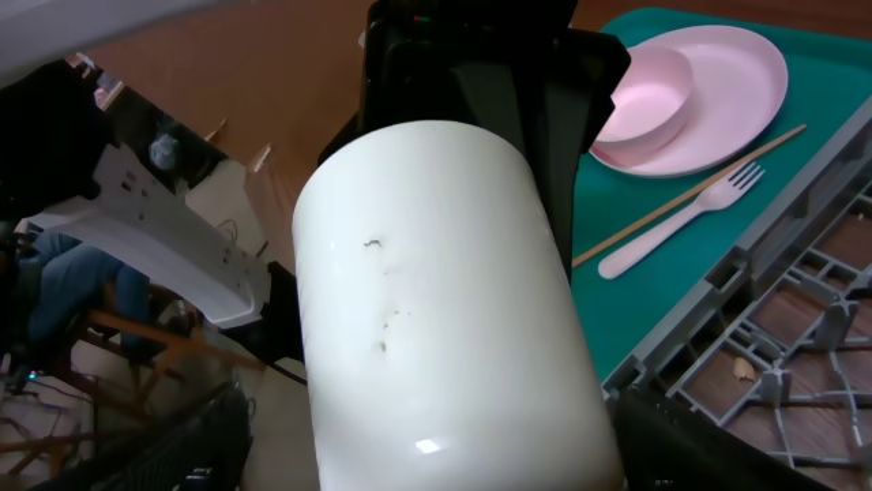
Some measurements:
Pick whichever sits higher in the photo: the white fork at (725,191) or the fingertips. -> The white fork at (725,191)
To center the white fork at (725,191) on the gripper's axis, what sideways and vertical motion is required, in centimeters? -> right 26 and down 5
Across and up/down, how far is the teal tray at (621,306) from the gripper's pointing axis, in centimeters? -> right 17 and down 15
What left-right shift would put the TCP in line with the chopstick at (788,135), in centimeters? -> right 31
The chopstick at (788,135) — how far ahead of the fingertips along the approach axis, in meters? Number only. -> 0.32
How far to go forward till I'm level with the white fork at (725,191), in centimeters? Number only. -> 30
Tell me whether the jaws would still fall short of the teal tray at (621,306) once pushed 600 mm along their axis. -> No
